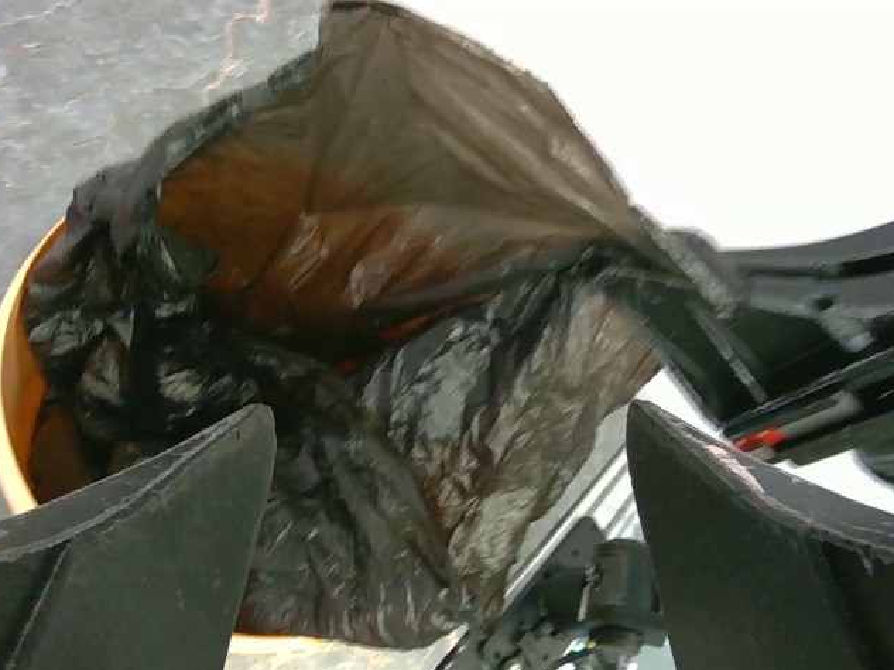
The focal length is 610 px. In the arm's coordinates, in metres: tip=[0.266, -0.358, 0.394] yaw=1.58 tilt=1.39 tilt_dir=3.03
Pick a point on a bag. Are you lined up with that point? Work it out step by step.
Bag: at (414, 313)
Spot straight below the gripper: (162, 573)
Gap right in the image: about 0.041 m
Gap up in the image: about 0.088 m
Image right, in the arm's axes = (cos(yaw), sin(yaw)) = (cos(1.58), sin(1.58)) = (-0.009, 1.000)
Image up, in the arm's axes = (-sin(yaw), cos(yaw)) = (-1.000, -0.009)
Move = gap right * image right + gap up * image up = 0.041 * (-0.009, 1.000) + 0.088 * (-1.000, -0.009) = (-0.088, 0.040) m
New position = tip + move = (0.266, -0.358) + (-0.088, 0.040) = (0.178, -0.318) m
Length of the move = sqrt((-0.088)^2 + 0.040^2) = 0.097 m
Lined up (within 0.02 m)? 0.097 >= 0.02, so no
